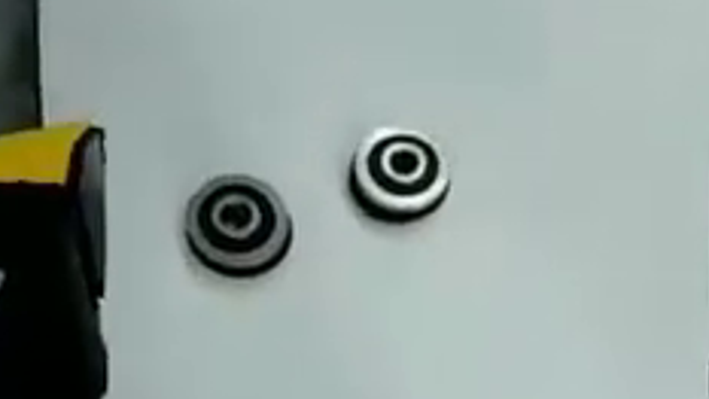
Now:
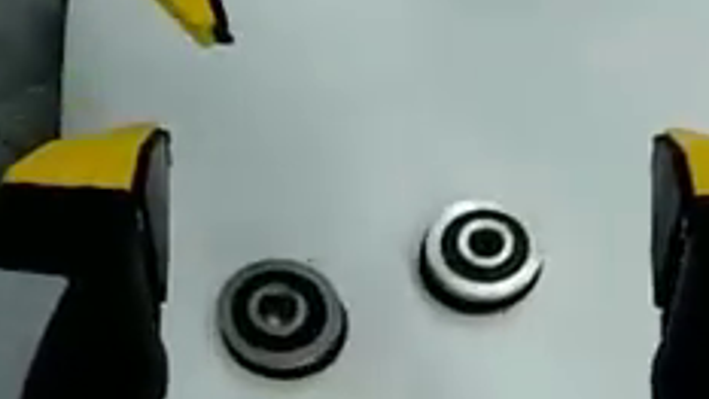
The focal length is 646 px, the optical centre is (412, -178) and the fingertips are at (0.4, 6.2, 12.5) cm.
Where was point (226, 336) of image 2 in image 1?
[192, 239]
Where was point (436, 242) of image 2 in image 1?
[363, 161]
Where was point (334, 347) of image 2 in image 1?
[282, 249]
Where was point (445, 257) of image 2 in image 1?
[371, 174]
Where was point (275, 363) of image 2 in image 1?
[234, 263]
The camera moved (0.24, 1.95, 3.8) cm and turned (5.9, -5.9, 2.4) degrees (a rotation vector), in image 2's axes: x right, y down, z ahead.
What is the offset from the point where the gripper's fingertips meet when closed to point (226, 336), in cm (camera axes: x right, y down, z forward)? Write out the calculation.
Same point in image 1: (192, 239)
Lens distortion: large, but it mostly cancels out here
With the camera's turn undone = (192, 239) rotated by (-5.9, 5.9, -2.4) degrees = (270, 334)
Shift in x = 270 - 226 = 44 px
Pixels from centre = 270 - 412 = -142 px
Depth = (focal length * move right - pixels from centre * move ahead) / shift = (646 * 0.24 - (-142) * 3.8) / 44 = (155.04 - (-539.6)) / 44 = 694.64 / 44 = 15.8 cm
Right of the camera ~ -6.2 cm
Down from the camera ~ 17.1 cm
From the fingertips = (right, down, depth) - fingertips = (-6.2, 17.1, 15.8) - (0.4, 6.2, 12.5) = (-6.6, 10.9, 3.3) cm
Between the fingers? no
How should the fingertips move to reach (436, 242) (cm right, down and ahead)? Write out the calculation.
Same point in image 1: (363, 161)
Lens distortion: too large to triangulate
Depth ~ 19.0 cm
Right of the camera ~ 0.8 cm
Down from the camera ~ 14.5 cm
From the fingertips = (right, down, depth) - fingertips = (0.8, 14.5, 19.0) - (0.4, 6.2, 12.5) = (0.4, 8.3, 6.5) cm
Between the fingers? no
